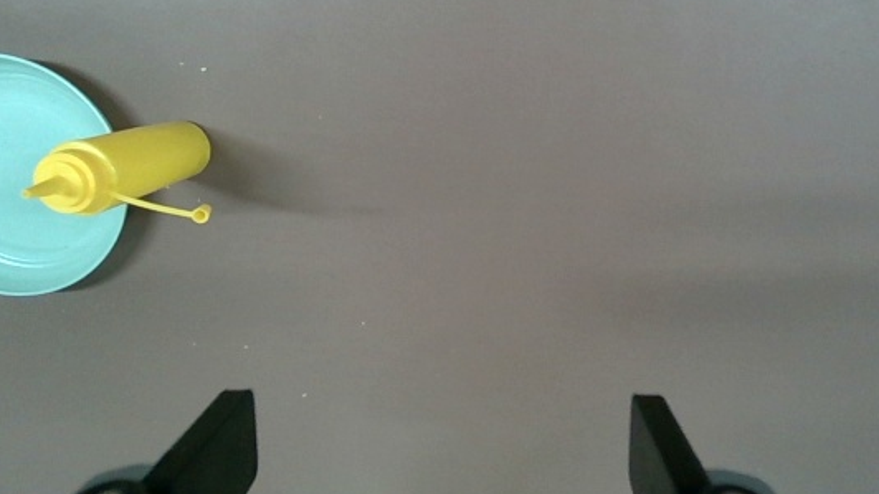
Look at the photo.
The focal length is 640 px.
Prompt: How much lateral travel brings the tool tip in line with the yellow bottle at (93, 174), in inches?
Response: About 8.9 inches left, I think.

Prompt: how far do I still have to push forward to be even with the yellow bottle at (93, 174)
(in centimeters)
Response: I'd say 22.6 centimeters.

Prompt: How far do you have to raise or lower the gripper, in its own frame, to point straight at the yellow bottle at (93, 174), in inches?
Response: Move the gripper 1.4 inches up.

